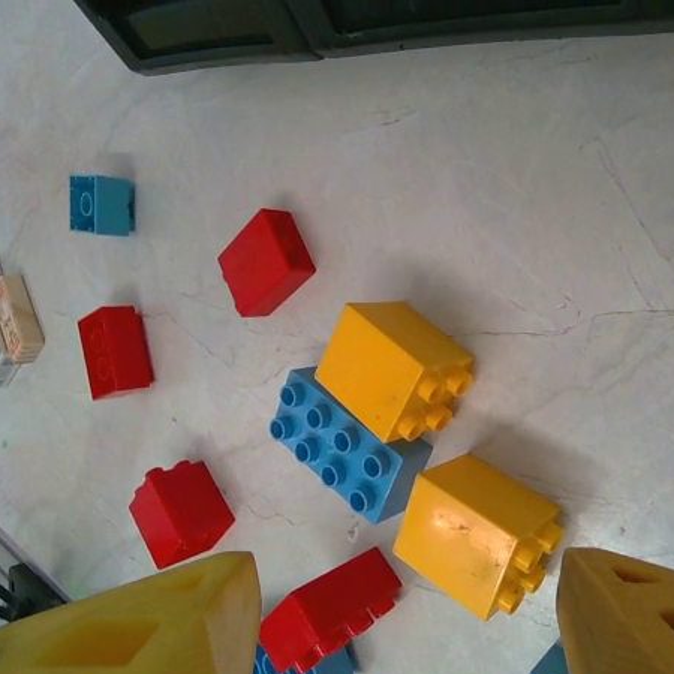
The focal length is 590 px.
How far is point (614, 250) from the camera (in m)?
0.175
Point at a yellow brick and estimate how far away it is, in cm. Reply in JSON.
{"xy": [472, 532], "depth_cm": 17.8}
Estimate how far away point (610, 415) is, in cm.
18.1
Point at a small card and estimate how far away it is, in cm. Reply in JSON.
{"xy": [0, 315], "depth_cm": 43.0}
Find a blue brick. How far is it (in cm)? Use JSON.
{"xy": [346, 442], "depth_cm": 22.3}
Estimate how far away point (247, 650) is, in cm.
8.7
